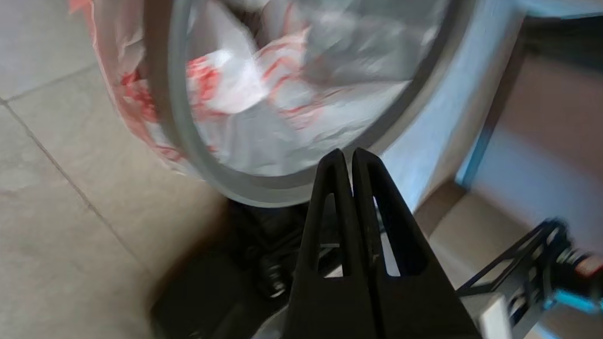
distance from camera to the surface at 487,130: 136.3cm
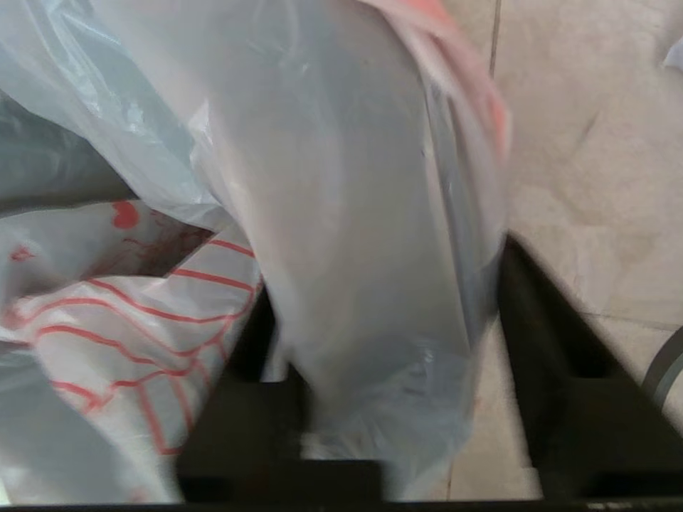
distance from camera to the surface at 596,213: 34.6cm
